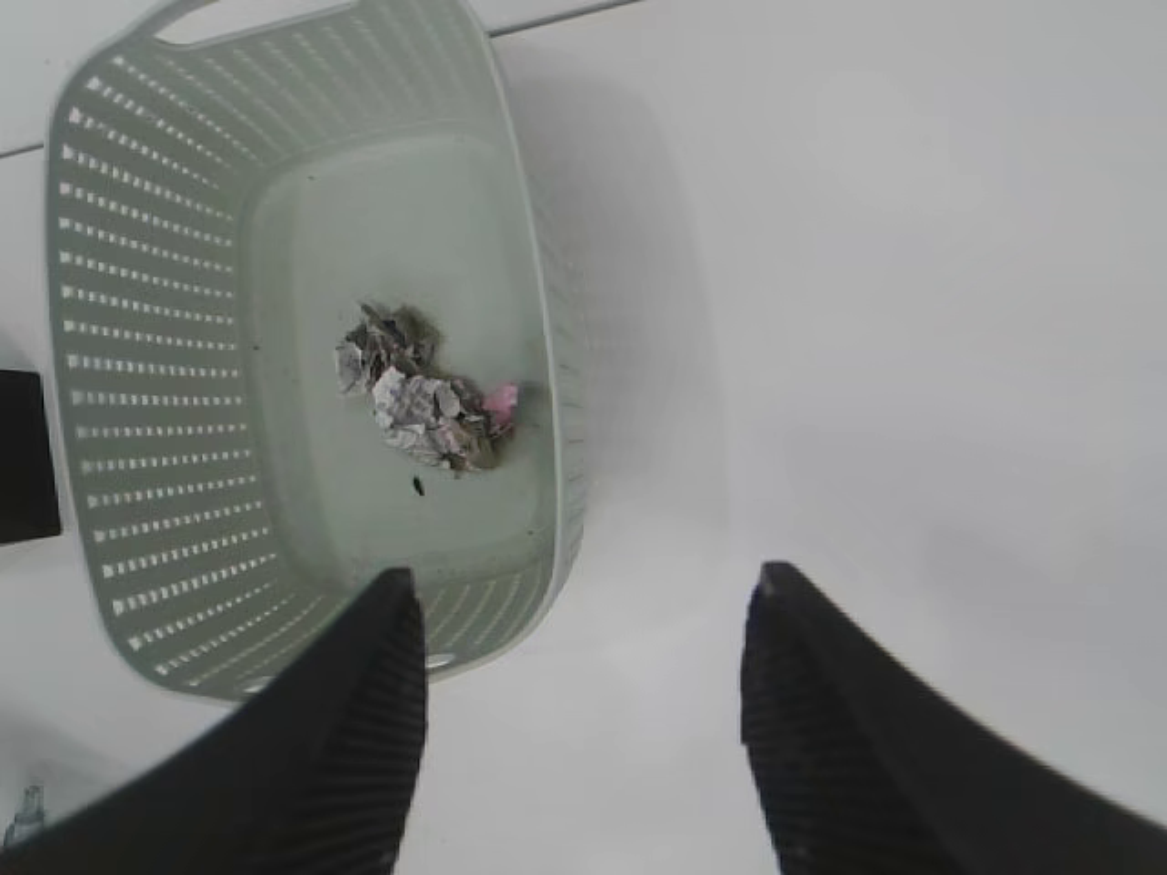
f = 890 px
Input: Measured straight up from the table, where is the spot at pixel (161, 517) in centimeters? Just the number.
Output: 5.9
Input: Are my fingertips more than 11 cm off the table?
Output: Yes.
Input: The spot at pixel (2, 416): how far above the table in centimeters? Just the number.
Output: 2.2
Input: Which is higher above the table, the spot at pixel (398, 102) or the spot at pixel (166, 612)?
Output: spot at pixel (166, 612)
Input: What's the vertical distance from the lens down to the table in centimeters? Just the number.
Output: 33.6
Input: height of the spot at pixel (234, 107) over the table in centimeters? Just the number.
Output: 4.2
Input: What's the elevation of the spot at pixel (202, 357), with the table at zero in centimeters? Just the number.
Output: 2.6
